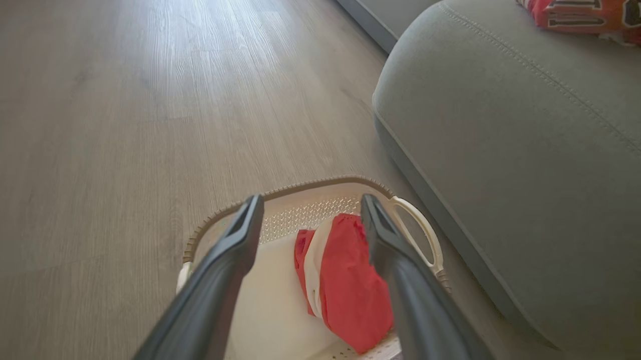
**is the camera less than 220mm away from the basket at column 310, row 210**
nope

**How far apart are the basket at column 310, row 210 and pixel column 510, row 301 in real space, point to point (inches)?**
12.8in

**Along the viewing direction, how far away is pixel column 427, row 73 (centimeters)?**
39.8cm

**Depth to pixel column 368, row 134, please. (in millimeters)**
664mm

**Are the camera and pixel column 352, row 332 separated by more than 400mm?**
nope

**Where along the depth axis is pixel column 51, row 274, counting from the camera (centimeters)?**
37.3cm

